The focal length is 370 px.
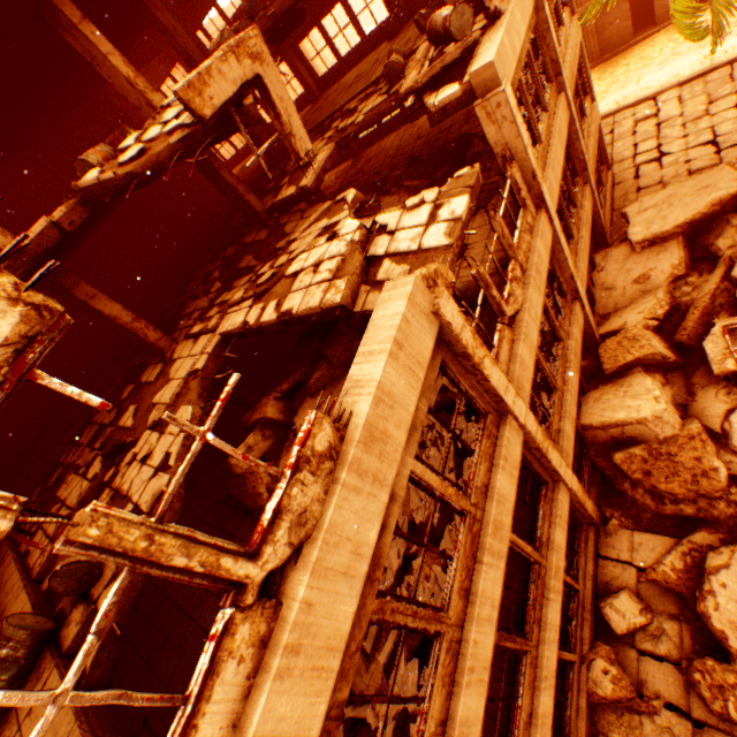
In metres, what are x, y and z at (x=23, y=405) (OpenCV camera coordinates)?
(-11.77, 1.28, 12.58)

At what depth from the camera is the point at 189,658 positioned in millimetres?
7133

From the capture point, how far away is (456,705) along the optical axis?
4.22 metres

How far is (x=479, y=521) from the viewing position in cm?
511

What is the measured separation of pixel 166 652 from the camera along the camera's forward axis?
7594 mm

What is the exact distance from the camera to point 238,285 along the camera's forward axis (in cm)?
918

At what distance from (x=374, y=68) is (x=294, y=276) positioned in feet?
35.0

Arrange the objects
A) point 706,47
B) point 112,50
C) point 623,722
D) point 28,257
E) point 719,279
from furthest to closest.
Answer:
point 706,47 > point 719,279 > point 112,50 > point 623,722 > point 28,257

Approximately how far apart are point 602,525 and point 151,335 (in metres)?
12.2

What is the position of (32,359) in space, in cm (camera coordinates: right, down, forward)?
(-168, -4, 184)

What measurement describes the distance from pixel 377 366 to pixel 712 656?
960 centimetres

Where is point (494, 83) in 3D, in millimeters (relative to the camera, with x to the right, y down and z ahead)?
(2248, -5082, 6570)

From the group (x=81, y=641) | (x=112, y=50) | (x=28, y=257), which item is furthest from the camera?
(x=112, y=50)

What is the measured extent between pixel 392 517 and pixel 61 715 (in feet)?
12.6

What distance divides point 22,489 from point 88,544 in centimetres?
1143

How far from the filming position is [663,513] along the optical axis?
8.79 m

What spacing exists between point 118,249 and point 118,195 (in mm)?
11031

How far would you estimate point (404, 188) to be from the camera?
36.0ft

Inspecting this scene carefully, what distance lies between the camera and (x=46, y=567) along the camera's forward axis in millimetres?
6441

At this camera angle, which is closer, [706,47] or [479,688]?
[479,688]

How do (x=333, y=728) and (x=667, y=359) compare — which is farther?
(x=667, y=359)

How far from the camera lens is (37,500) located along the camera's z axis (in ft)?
28.3

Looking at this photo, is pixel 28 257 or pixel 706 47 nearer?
pixel 28 257
